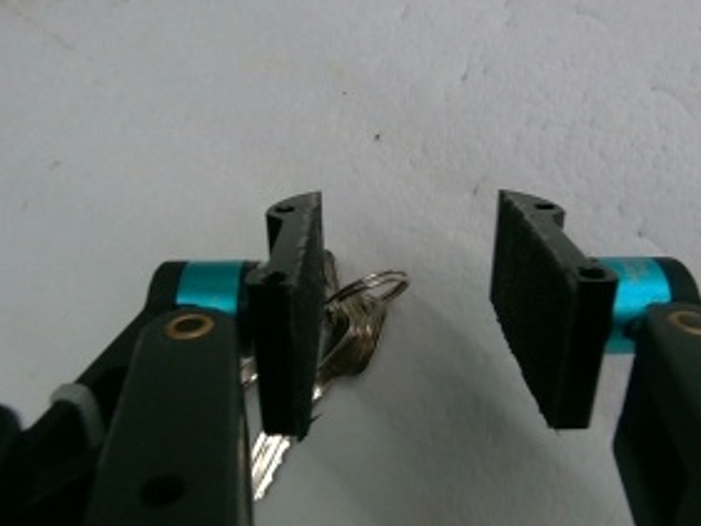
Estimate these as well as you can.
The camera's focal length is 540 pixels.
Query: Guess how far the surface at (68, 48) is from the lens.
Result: 17.2cm.
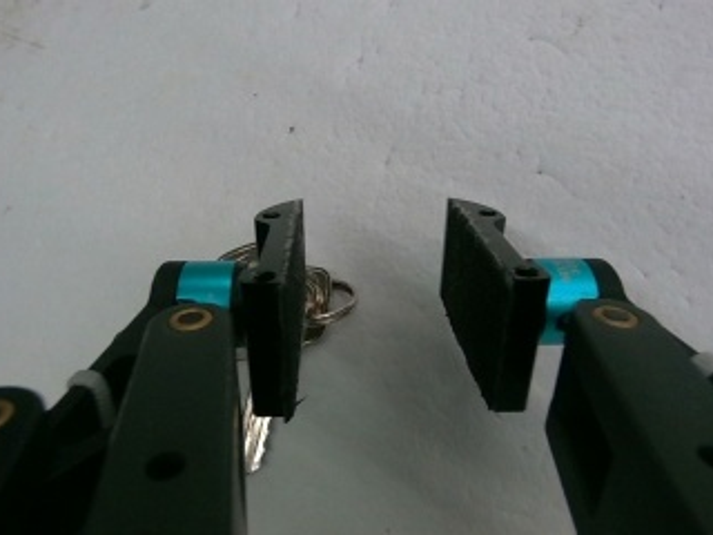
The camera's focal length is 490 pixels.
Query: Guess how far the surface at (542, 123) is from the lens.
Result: 12.1cm.
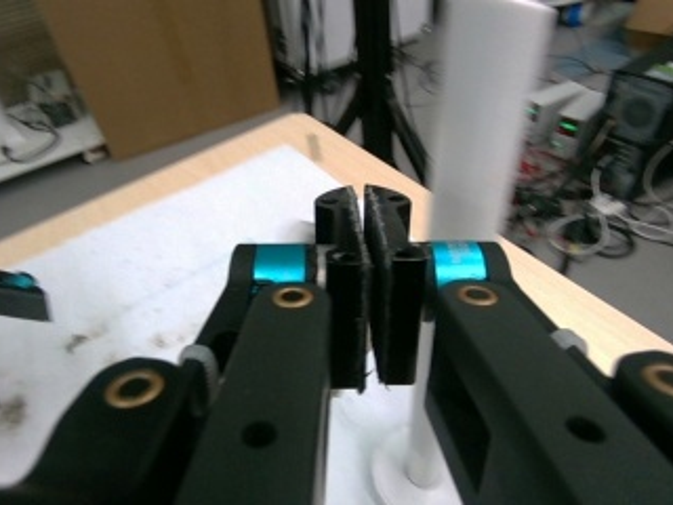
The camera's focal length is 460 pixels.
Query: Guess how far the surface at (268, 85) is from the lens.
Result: 189.4cm.
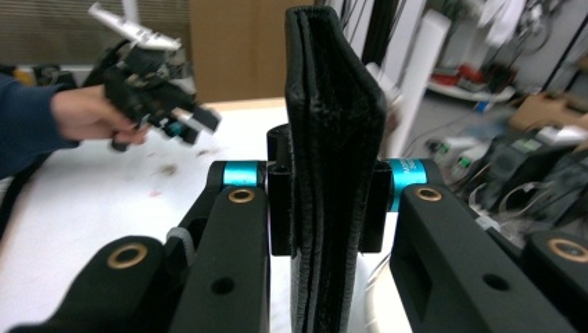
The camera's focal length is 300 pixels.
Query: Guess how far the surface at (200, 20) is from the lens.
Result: 172.1cm.
